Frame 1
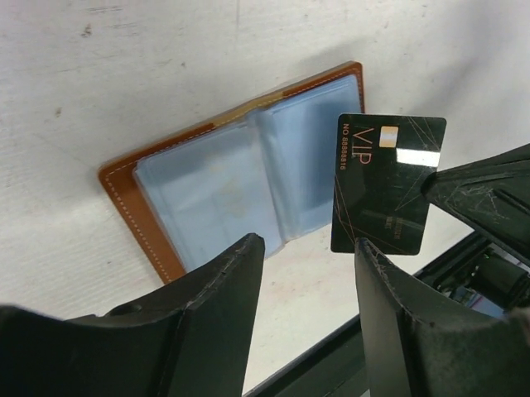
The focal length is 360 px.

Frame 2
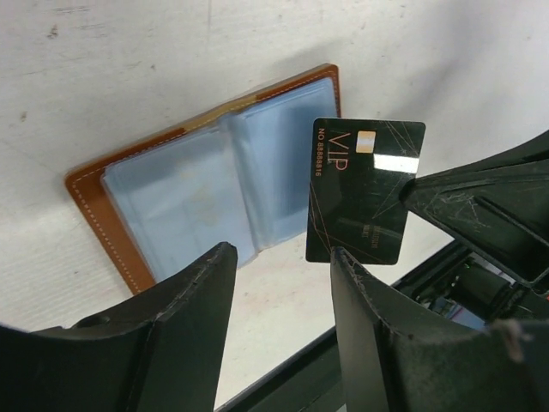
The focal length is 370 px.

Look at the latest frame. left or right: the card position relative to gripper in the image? Right.
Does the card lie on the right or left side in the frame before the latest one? Right.
